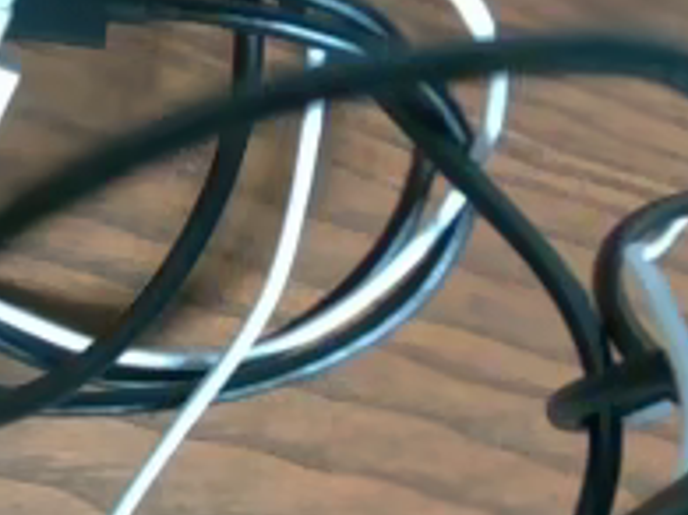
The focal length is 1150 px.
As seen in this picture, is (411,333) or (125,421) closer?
(125,421)

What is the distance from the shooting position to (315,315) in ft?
0.737

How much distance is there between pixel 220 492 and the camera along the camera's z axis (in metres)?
0.222

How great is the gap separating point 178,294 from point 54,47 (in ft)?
0.165

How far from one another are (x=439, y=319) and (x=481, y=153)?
0.036m

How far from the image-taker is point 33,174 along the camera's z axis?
0.193 metres

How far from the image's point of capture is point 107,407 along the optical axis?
202 millimetres

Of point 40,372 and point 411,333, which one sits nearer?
point 40,372

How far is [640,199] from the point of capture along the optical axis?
0.292 meters

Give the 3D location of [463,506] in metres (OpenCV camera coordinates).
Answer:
(0.026, 0.056, 0.264)

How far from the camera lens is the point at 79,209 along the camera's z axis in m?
0.199

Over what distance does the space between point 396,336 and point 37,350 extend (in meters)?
0.084

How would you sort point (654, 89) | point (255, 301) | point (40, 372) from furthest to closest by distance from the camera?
point (654, 89) > point (255, 301) > point (40, 372)

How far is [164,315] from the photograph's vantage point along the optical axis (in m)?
0.211

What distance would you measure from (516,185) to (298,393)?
71 mm

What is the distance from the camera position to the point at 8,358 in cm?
19.0

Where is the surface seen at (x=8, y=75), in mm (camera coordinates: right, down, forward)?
(-52, -28, 174)

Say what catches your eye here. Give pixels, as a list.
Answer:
- cables (142, 114)
